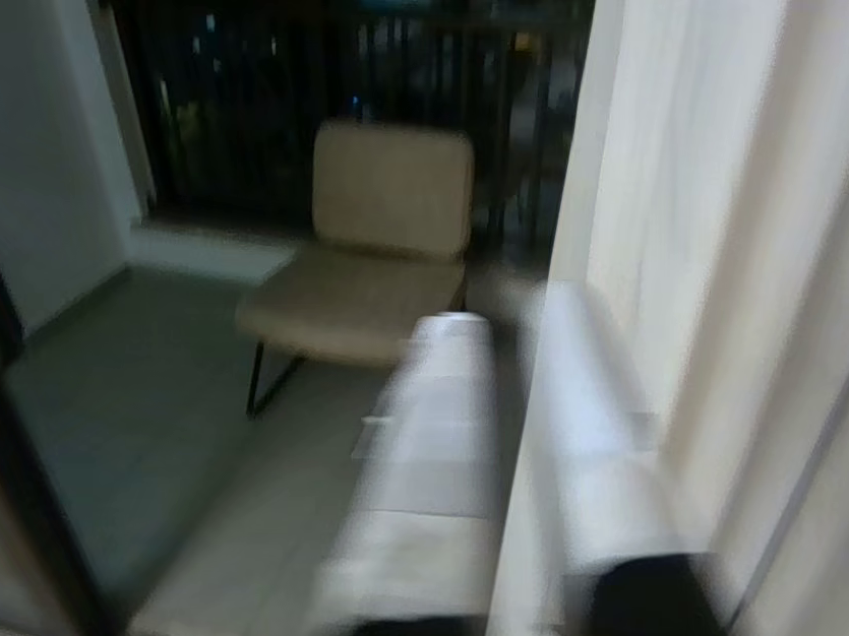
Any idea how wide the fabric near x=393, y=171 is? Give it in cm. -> 52.1 centimetres
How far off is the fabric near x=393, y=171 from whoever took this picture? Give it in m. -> 2.054 metres
